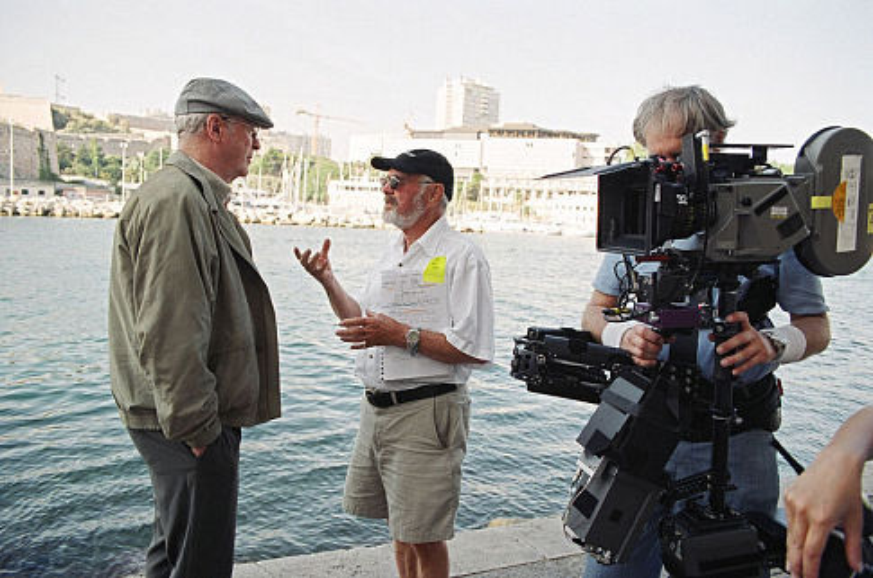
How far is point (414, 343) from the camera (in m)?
2.578
